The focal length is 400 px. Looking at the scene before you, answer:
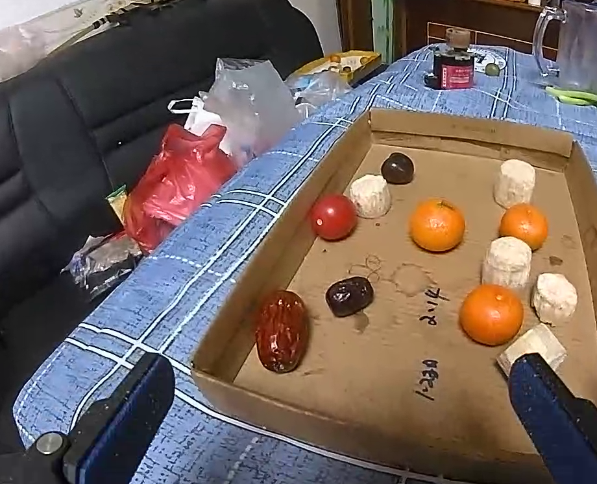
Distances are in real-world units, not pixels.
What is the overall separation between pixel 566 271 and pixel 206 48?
44.29 inches

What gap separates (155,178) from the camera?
66.5 cm

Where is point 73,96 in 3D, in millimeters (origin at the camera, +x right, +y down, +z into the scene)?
(-576, -360, 844)

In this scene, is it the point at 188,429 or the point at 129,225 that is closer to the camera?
the point at 188,429

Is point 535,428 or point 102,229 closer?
point 535,428

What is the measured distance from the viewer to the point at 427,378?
0.597ft

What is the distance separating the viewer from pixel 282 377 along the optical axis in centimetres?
19.6

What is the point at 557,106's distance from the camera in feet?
1.415

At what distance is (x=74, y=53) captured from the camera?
859 mm

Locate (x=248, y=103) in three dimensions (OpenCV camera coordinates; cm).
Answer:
(-10.2, -27.0, 74.6)

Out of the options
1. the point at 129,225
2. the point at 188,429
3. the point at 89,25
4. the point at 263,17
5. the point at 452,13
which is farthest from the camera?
the point at 263,17

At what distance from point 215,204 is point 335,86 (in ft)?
2.773

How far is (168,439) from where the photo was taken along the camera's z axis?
0.164 meters

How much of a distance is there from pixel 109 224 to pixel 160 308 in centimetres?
78.3

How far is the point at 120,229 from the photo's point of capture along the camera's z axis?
35.98 inches

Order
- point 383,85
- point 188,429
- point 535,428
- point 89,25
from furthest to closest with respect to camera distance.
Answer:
point 89,25
point 383,85
point 188,429
point 535,428

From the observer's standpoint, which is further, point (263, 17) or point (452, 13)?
point (263, 17)

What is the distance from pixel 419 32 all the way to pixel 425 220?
122.7 cm

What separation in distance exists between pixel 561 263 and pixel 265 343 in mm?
199

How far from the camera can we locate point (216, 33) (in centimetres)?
107.7

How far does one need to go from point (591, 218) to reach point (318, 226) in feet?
0.657

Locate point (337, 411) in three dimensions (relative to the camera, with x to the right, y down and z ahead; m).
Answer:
(0.017, 0.080, 0.177)

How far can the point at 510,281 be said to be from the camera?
0.641ft
